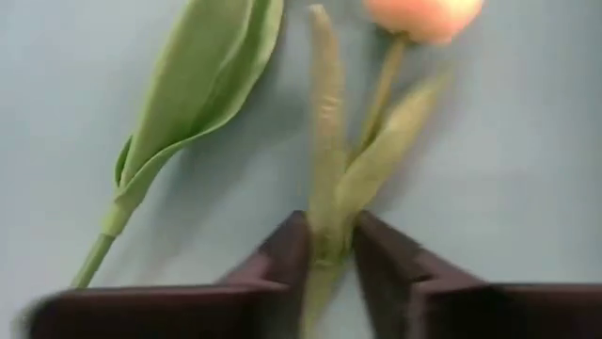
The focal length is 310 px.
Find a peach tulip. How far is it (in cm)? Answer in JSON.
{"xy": [431, 19], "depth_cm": 8.8}
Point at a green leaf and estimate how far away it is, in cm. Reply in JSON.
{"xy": [218, 52], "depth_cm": 9.5}
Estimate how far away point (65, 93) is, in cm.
9.9
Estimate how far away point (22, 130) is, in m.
0.099
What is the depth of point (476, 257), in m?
0.110
